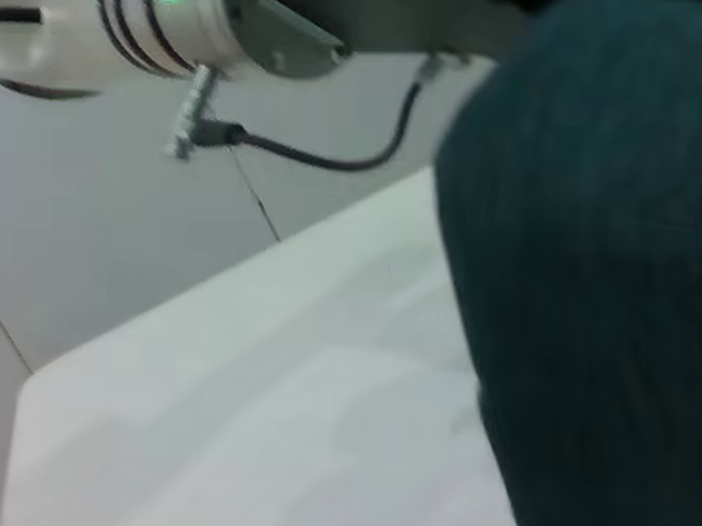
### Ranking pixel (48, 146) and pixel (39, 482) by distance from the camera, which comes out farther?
pixel (48, 146)

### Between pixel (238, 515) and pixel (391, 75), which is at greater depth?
pixel (391, 75)

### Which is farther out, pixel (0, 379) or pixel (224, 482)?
pixel (0, 379)

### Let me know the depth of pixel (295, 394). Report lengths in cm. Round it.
56 centimetres

